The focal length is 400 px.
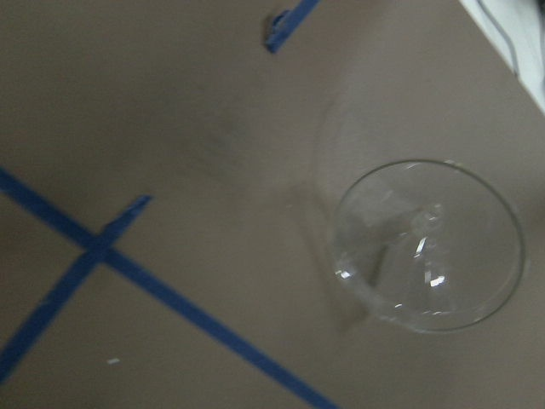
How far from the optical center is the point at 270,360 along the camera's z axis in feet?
0.788

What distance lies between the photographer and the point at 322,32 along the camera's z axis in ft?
0.962

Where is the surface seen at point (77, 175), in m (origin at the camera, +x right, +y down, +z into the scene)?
(-0.100, -0.016, 0.203)

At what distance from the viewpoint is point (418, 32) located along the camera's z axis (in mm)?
351

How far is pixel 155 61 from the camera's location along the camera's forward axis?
0.228 metres

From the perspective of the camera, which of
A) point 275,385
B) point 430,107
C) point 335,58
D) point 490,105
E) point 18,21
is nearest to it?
point 18,21

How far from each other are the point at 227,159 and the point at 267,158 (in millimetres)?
28

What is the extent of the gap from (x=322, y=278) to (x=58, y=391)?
161 mm

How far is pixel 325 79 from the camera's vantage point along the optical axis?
0.949 ft

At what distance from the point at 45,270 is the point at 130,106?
0.096m

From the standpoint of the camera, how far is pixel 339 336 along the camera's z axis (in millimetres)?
264

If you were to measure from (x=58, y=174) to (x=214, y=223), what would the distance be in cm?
8.5

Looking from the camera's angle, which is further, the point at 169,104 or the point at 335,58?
the point at 335,58

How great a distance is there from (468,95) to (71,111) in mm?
341

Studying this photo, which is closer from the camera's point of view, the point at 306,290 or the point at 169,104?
the point at 169,104

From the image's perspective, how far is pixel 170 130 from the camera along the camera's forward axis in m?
0.228

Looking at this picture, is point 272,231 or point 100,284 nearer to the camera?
point 100,284

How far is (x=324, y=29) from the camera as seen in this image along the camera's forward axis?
0.295 m

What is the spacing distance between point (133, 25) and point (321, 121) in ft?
0.443

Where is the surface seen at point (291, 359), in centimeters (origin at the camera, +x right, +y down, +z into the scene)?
(1.2, 9.5, 24.7)

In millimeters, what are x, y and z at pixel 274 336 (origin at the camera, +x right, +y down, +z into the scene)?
(1, 80, 243)

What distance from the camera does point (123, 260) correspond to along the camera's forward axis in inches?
8.21

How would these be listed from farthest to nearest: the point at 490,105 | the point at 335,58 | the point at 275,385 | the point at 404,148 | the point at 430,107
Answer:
the point at 490,105 > the point at 430,107 > the point at 404,148 > the point at 335,58 > the point at 275,385
